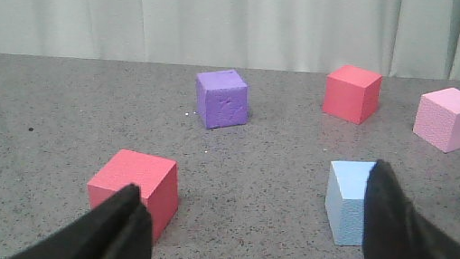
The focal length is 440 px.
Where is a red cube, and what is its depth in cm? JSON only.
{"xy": [352, 93], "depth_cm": 63.4}
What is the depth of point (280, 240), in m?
0.438
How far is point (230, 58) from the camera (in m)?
0.805
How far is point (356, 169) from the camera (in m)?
0.448
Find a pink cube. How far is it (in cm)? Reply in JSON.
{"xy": [154, 173], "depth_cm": 42.0}
